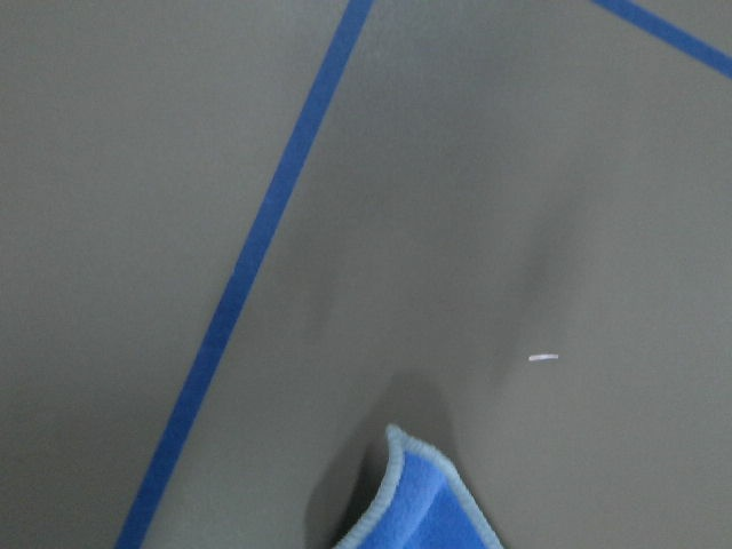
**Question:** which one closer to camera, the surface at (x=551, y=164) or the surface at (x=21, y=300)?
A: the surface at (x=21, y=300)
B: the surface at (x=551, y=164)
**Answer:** A: the surface at (x=21, y=300)

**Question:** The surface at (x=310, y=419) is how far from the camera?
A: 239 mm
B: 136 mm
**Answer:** A: 239 mm

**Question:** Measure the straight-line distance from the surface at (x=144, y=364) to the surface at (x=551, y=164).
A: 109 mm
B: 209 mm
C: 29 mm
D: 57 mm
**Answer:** B: 209 mm

